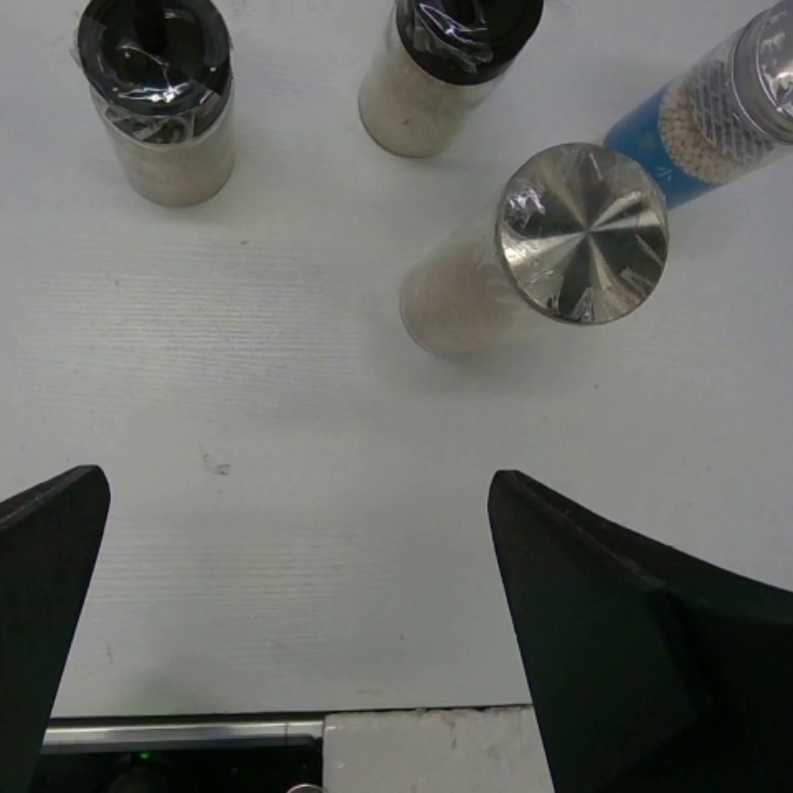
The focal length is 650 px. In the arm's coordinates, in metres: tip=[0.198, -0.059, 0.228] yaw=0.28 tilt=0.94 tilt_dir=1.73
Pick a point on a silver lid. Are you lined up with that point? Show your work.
Silver lid: at (552, 248)
Going straight down, the gripper lands at: (252, 453)
Error right in the image ≈ 0.099 m
Error up in the image ≈ 0.077 m
Image right, in the arm's axes = (cos(yaw), sin(yaw)) = (cos(0.28), sin(0.28)) = (0.961, 0.276)
Image up, in the arm's axes = (-sin(yaw), cos(yaw)) = (-0.276, 0.961)
Move = error right × image right + error up × image up = 0.099 × (0.961, 0.276) + 0.077 × (-0.276, 0.961) = (0.074, 0.101) m
Goal = tip + move = (0.198, -0.059) + (0.074, 0.101) = (0.272, 0.042) m
Length of the move = √(0.074² + 0.101²) = 0.125 m
Lined up (within 0.02 m)? 0.125 ≥ 0.02, so no
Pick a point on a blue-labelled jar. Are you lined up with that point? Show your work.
Blue-labelled jar: at (742, 91)
Going straight down, the gripper lands at: (252, 453)
Error right in the image ≈ 0.191 m
Error up in the image ≈ 0.151 m
Image right, in the arm's axes = (cos(yaw), sin(yaw)) = (cos(0.28), sin(0.28)) = (0.961, 0.276)
Image up, in the arm's axes = (-sin(yaw), cos(yaw)) = (-0.276, 0.961)
Move = error right × image right + error up × image up = 0.191 × (0.961, 0.276) + 0.151 × (-0.276, 0.961) = (0.142, 0.198) m
Goal = tip + move = (0.198, -0.059) + (0.142, 0.198) = (0.340, 0.139) m
Length of the move = √(0.142² + 0.198²) = 0.244 m
Lined up (within 0.02 m)? 0.244 ≥ 0.02, so no
